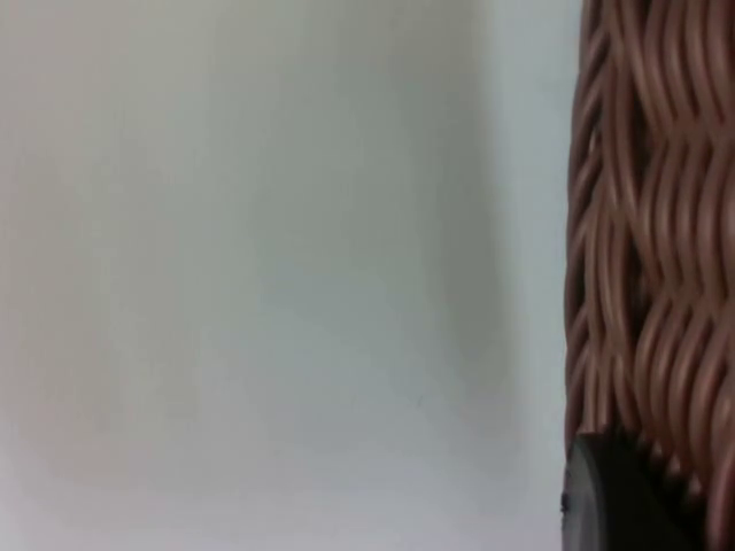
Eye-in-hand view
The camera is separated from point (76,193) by 24.6 centimetres.
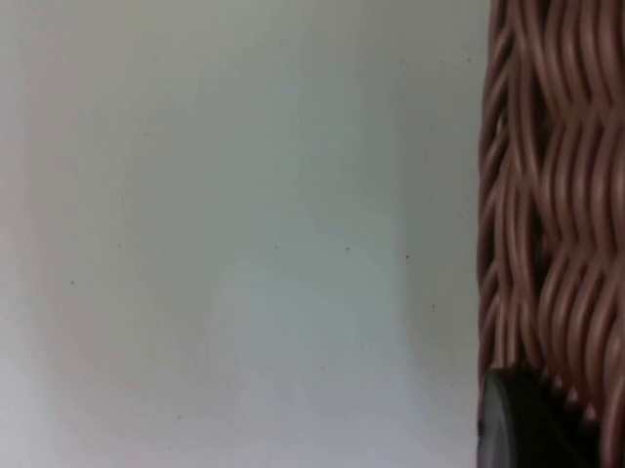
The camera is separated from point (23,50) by 21.0 centimetres.
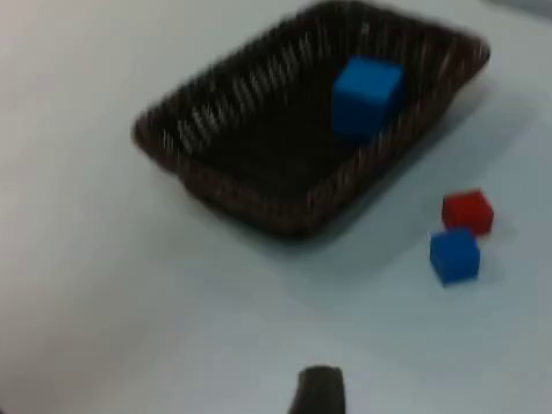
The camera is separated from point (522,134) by 64.7 centimetres.
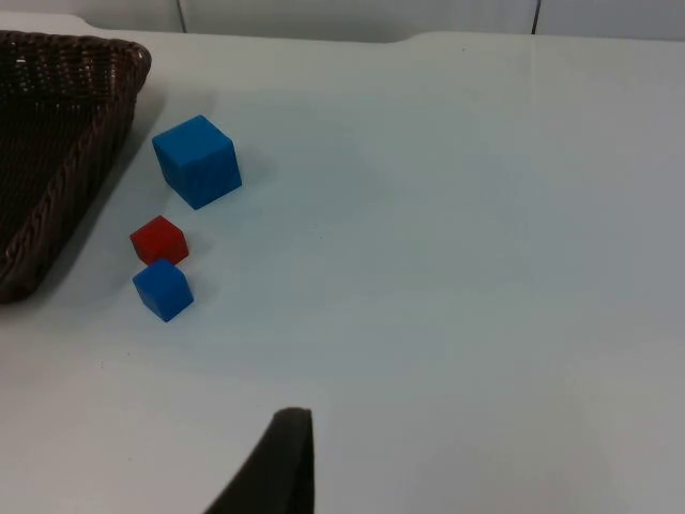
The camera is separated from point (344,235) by 53.9 centimetres.
